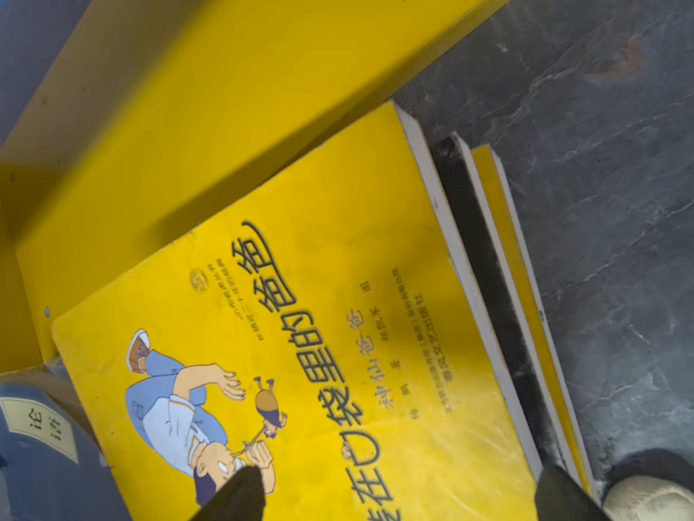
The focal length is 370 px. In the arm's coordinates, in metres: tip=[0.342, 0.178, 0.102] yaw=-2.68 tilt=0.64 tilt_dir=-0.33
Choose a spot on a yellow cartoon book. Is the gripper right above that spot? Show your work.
Yellow cartoon book: at (294, 346)
Where the gripper would land: (436, 437)
Error right in the picture ≈ -0.054 m
Error up in the picture ≈ 0.024 m
Picture right, in the arm's axes = (cos(yaw), sin(yaw)) = (cos(-2.68), sin(-2.68)) = (-0.895, -0.445)
Picture up, in the arm's axes = (-sin(yaw), cos(yaw)) = (0.445, -0.895)
Move = error right × picture right + error up × picture up = -0.054 × (-0.895, -0.445) + 0.024 × (0.445, -0.895) = (0.059, 0.003) m
New position = tip + move = (0.342, 0.178) + (0.059, 0.003) = (0.401, 0.181) m
Distance to move = √(0.059² + 0.003²) = 0.059 m
Lined up (within 0.02 m)? 0.059 ≥ 0.02, so no
